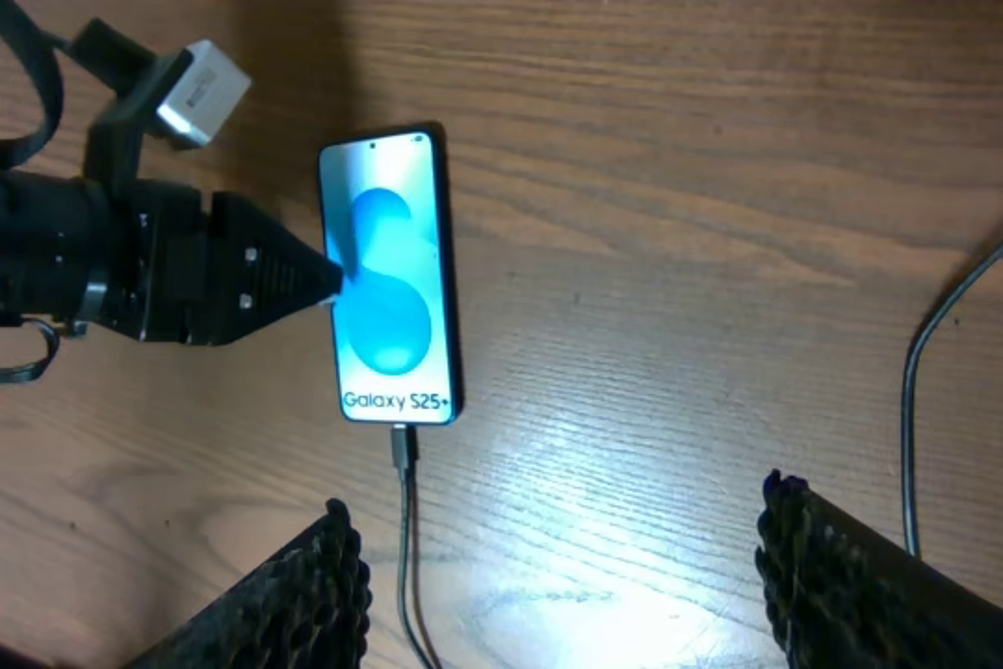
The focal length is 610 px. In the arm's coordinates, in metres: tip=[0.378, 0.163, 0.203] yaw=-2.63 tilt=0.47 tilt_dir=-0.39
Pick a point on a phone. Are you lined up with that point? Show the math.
Phone: at (385, 179)
Going straight down, the gripper lands at: (673, 377)
Error right in the image ≈ -0.149 m
Error up in the image ≈ 0.101 m
Image right, in the arm's axes = (cos(yaw), sin(yaw)) = (cos(-2.63), sin(-2.63)) = (-0.872, -0.490)
Image up, in the arm's axes = (-sin(yaw), cos(yaw)) = (0.490, -0.872)
Move = error right × image right + error up × image up = -0.149 × (-0.872, -0.490) + 0.101 × (0.490, -0.872) = (0.179, -0.015) m
Target = tip + move = (0.378, 0.163) + (0.179, -0.015) = (0.557, 0.148) m
Distance to move = √(0.179² + (-0.015)²) = 0.180 m
Lined up (within 0.02 m)? 0.180 ≥ 0.02, so no
